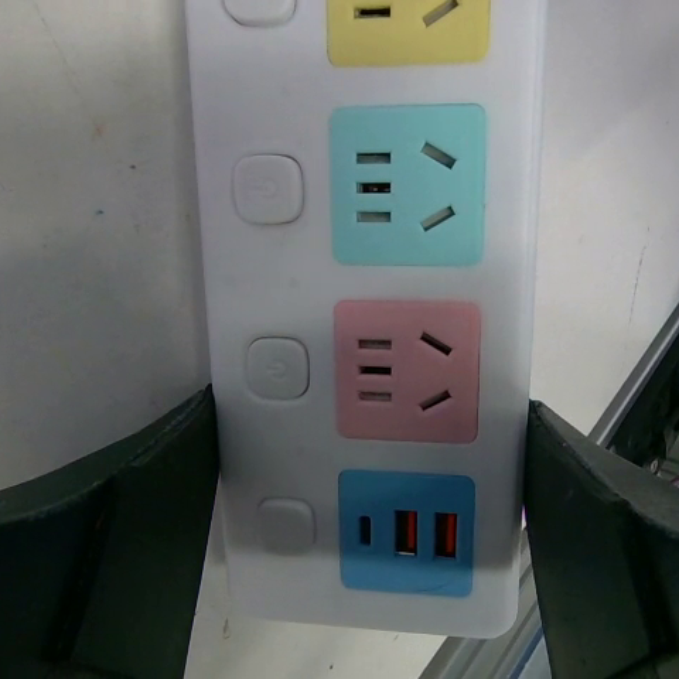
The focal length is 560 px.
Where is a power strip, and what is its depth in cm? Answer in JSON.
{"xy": [369, 128], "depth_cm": 11.2}
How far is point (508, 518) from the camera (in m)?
0.130
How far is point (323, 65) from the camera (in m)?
0.111
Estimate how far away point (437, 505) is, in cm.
13.1
